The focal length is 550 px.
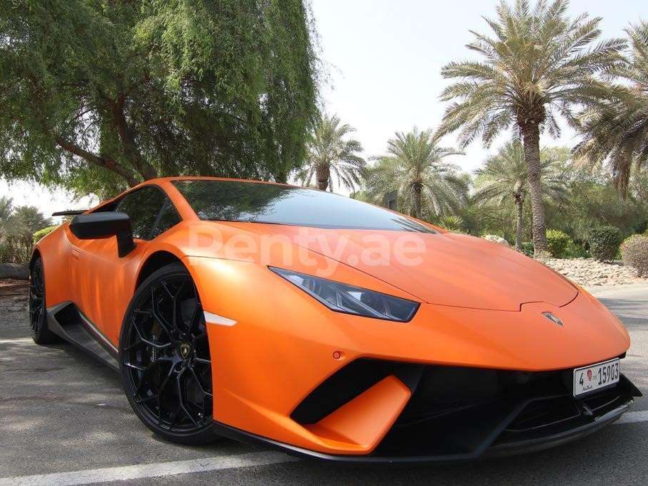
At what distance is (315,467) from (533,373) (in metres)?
0.85

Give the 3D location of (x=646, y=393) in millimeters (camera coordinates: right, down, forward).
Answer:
(1714, 803, 2973)

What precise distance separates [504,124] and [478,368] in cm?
2126

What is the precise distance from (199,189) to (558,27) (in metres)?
19.0

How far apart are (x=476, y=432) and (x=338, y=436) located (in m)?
0.43

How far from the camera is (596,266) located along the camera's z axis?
17.1m

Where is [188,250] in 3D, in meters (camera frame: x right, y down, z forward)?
(-0.57, 0.03, 2.29)

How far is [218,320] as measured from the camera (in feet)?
6.55

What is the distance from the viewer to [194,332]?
218cm

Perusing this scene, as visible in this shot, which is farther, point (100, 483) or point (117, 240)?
point (117, 240)

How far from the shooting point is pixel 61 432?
7.85 feet

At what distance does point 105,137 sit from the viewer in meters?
11.6

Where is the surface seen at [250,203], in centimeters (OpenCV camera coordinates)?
(-39, -21, 290)

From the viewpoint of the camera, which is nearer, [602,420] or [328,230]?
[602,420]

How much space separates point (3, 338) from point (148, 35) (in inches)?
232

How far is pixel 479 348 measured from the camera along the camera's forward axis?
176 cm

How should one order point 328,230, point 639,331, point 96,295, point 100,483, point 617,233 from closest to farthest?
point 100,483, point 328,230, point 96,295, point 639,331, point 617,233

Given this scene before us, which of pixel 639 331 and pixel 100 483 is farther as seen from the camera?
pixel 639 331

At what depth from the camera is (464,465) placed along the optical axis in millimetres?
2029

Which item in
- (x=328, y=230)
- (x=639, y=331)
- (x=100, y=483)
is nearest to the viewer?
(x=100, y=483)

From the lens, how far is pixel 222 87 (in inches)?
376

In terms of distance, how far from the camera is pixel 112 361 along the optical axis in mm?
2768

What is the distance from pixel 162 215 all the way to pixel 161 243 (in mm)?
398
